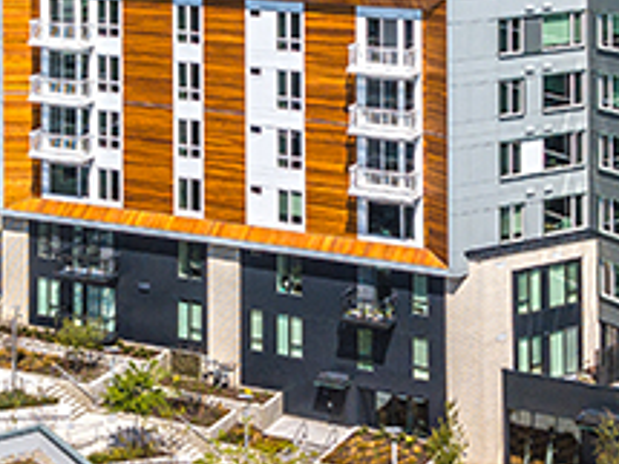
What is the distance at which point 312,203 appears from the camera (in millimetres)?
73009

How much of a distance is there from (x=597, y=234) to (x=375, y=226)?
9.10 meters

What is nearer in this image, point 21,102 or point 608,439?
point 608,439

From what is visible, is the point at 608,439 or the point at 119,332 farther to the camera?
the point at 119,332

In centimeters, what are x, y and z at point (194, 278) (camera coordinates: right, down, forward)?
(-492, 196, 7676)

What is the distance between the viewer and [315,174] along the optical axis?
72.8 metres

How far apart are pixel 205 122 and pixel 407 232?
10.4 m

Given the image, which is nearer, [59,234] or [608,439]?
[608,439]

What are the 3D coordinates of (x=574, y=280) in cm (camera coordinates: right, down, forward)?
(1076, 199, 7271)

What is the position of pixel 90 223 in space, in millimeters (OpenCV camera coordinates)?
(-9514, -382, 78159)

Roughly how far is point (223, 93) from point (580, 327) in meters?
17.6

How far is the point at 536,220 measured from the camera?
235 feet

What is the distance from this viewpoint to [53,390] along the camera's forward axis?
249 ft

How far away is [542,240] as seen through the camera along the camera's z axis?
71501 millimetres

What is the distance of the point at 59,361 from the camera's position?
78427 millimetres

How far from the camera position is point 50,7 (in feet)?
257

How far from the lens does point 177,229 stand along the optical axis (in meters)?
76.2

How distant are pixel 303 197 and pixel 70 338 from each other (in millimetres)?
12223

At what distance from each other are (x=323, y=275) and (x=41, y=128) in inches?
607

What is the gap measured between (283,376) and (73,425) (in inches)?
349

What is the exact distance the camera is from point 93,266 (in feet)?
259
